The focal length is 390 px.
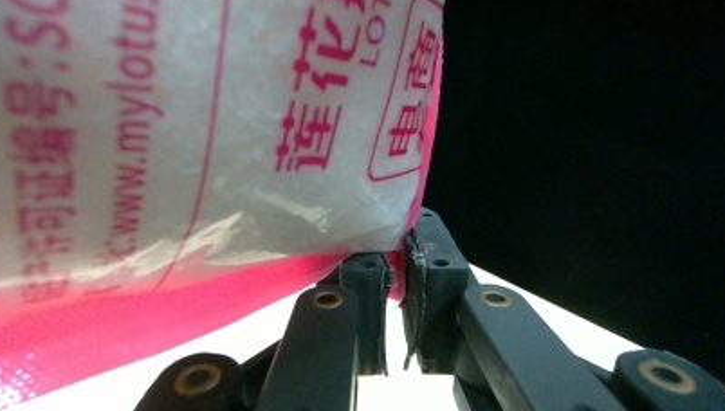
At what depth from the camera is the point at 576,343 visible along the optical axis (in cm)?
26.5

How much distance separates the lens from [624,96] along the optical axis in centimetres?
28.6

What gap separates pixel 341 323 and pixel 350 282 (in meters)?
0.017

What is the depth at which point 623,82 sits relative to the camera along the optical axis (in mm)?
284

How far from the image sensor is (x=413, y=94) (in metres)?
0.076

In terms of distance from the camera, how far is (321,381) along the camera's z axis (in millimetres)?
52

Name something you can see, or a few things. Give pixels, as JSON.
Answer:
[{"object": "bag", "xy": [197, 128]}]

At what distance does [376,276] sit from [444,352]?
0.023 metres

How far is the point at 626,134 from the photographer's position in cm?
29.3

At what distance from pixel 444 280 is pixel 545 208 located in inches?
11.59

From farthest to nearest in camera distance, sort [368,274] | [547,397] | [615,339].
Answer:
[615,339] > [368,274] > [547,397]

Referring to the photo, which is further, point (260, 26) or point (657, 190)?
point (657, 190)

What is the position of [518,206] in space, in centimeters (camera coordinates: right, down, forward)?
(13.7, 0.1, 34.6)

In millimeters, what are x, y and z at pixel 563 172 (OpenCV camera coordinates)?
(165, -27, 323)

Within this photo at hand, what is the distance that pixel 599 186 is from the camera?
313 millimetres

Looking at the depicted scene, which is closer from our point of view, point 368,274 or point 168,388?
point 168,388

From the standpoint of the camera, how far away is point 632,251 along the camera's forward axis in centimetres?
30.7

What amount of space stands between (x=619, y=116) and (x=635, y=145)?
0.97 inches
